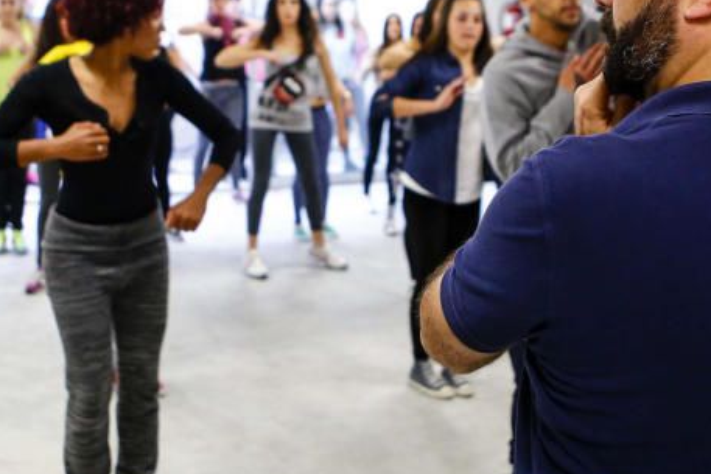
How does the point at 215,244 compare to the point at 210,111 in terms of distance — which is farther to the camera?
the point at 215,244

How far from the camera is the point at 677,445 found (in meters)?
1.04

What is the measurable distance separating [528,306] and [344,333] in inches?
173

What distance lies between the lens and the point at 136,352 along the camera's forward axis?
3073 millimetres

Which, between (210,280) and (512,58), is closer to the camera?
(512,58)

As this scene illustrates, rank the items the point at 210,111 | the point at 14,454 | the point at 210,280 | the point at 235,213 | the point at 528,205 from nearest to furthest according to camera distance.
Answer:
1. the point at 528,205
2. the point at 210,111
3. the point at 14,454
4. the point at 210,280
5. the point at 235,213

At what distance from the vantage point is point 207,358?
498cm

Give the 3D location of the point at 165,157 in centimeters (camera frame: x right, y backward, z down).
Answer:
(-116, -623, -49)

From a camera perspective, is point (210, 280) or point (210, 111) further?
point (210, 280)

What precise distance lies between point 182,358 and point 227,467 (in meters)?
1.23

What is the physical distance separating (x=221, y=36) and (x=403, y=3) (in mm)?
4637

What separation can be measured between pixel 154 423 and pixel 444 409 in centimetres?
161

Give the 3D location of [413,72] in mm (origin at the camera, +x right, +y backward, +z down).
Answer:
(248, -4419, -715)

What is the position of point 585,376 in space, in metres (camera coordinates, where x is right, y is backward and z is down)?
(0.23, -1.06, 0.14)

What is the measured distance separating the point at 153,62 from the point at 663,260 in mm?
2342

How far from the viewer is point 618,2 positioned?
1136mm

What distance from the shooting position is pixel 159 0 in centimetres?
293

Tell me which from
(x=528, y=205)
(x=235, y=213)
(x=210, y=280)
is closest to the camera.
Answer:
(x=528, y=205)

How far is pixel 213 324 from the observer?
18.1 feet

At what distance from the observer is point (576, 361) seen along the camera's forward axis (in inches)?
41.5

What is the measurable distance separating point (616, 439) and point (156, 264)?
7.14ft

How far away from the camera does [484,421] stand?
428 centimetres

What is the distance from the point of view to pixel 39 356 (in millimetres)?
4917
